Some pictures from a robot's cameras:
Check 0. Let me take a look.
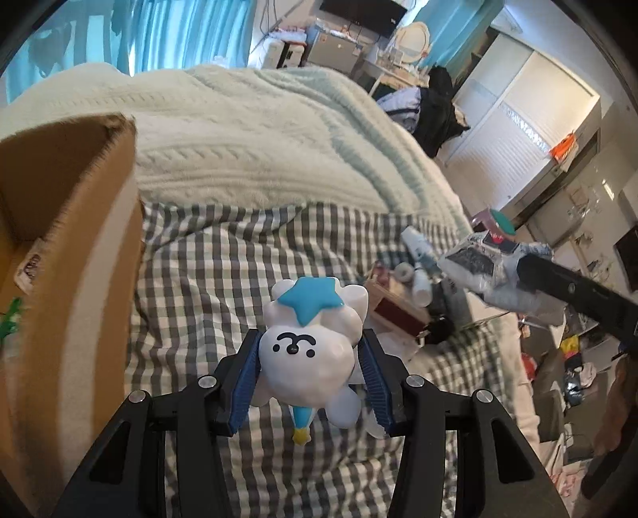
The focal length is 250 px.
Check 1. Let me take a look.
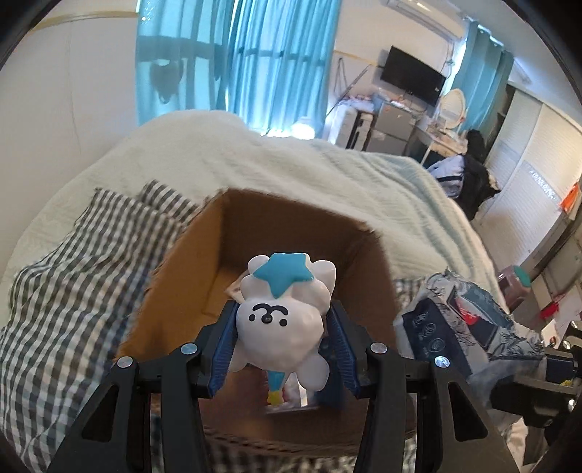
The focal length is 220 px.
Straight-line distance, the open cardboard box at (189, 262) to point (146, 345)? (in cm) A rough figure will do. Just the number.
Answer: 10
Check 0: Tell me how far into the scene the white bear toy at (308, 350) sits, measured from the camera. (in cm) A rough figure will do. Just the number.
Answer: 10
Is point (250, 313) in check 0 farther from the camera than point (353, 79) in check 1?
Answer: no
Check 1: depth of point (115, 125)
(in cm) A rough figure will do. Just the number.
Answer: 50
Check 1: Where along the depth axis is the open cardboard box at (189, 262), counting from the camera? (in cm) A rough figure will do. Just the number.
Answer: 23
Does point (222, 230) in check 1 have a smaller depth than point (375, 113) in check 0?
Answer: yes
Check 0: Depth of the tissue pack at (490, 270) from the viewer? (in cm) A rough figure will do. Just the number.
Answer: 12
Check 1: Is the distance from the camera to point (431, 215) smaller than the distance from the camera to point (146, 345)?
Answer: no
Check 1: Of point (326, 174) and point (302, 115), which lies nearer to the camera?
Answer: point (326, 174)
